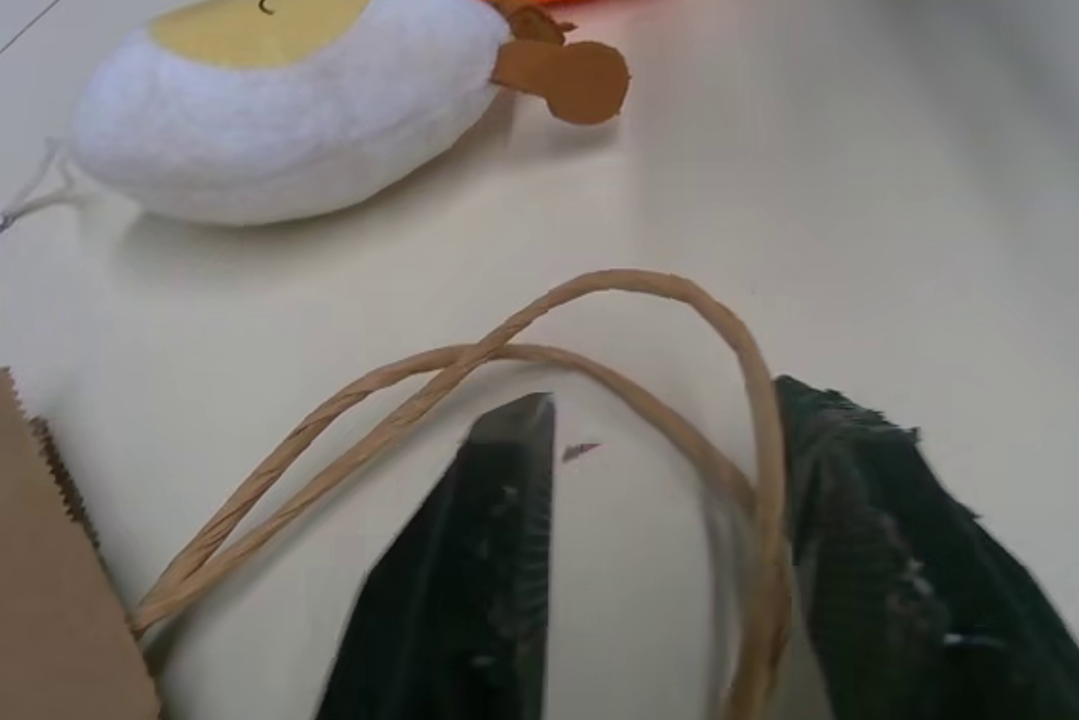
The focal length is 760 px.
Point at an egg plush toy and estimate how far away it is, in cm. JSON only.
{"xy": [276, 100], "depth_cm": 15.2}
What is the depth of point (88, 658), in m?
0.110
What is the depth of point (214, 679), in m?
0.115
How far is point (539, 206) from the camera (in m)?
0.175
